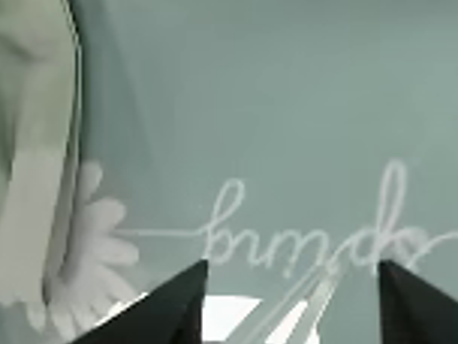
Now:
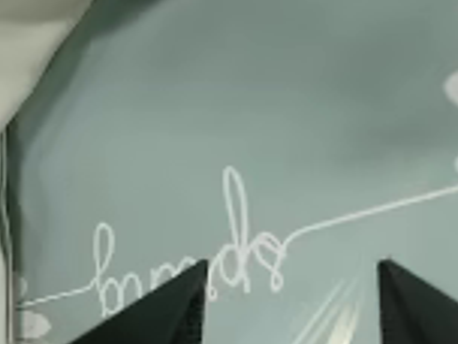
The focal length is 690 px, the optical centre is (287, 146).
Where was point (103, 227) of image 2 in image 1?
[231, 183]
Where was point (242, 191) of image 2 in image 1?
[400, 187]
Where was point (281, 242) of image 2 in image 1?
[426, 242]
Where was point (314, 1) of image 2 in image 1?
out of view
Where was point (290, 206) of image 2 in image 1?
[447, 213]
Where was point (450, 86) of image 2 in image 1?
out of view
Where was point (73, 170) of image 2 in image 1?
[215, 122]
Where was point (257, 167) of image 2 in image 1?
[424, 169]
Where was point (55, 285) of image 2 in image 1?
[158, 222]
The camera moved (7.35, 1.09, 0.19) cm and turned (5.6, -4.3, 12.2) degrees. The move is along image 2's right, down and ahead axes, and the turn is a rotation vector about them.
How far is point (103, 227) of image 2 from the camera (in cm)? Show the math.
In image 1: (231, 183)
Lens distortion: small
Without the rotation = (231, 183) rotated by (-5.6, 4.3, -12.2) degrees = (299, 256)
Parallax in x = 299 - 103 = 196 px
Pixels from centre = 299 - 287 = 12 px
Depth = (focal length * move right - pixels from centre * move ahead) / parallax = (690 * 7.35 - 12 * 0.19) / 196 = (5071.5 - 2.28) / 196 = 5069.22 / 196 = 25.9 cm
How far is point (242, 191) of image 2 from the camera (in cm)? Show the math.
In image 1: (400, 187)
Lens distortion: small
Without the rotation = (400, 187) rotated by (-5.6, 4.3, -12.2) degrees = (468, 225)
Parallax in x = 468 - 242 = 226 px
Pixels from centre = 468 - 287 = 181 px
Depth = (focal length * move right - pixels from centre * move ahead) / parallax = (690 * 7.35 - 181 * 0.19) / 226 = (5071.5 - 34.39) / 226 = 5037.11 / 226 = 22.3 cm
